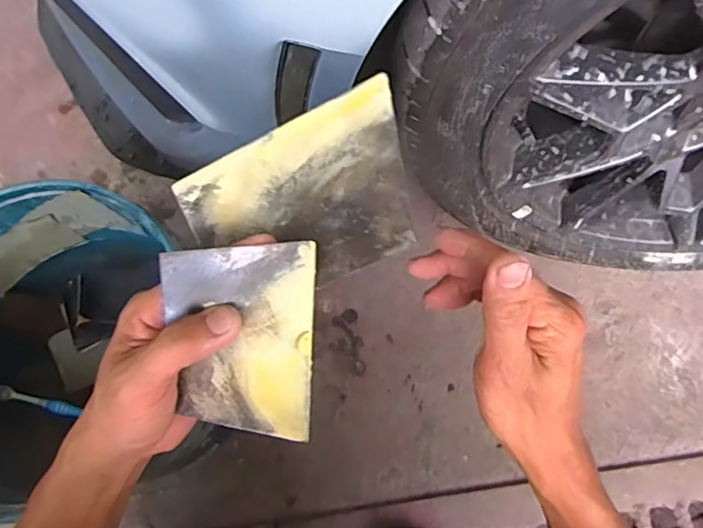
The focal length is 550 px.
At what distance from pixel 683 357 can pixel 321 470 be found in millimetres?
508

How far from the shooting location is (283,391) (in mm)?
323

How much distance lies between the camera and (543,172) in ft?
1.817

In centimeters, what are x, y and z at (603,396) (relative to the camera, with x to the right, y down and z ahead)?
(33.5, 17.6, 72.9)

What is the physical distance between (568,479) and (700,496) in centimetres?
49.3

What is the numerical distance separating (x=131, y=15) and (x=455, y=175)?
321 mm

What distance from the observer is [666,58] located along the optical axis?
441 millimetres

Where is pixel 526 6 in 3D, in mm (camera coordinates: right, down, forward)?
(113, -165, 353)

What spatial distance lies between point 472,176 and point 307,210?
0.285m

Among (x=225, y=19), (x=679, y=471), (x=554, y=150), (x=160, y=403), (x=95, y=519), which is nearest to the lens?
(x=160, y=403)

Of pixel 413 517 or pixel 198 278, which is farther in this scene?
pixel 413 517

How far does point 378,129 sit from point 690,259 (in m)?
0.593

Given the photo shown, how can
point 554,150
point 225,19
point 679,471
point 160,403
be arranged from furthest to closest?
point 679,471 → point 554,150 → point 225,19 → point 160,403

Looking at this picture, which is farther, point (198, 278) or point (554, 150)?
point (554, 150)

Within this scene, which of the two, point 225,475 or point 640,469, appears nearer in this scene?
point 640,469

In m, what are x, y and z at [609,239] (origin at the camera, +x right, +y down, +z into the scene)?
(0.328, -0.031, 0.696)

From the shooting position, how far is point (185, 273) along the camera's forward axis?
0.306 metres

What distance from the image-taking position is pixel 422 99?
46.2 cm

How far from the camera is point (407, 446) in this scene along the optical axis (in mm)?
738

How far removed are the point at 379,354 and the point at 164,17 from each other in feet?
1.707

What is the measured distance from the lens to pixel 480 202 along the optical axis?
604 millimetres

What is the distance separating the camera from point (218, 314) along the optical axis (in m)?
0.305

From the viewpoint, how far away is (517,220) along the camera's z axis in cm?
65.1
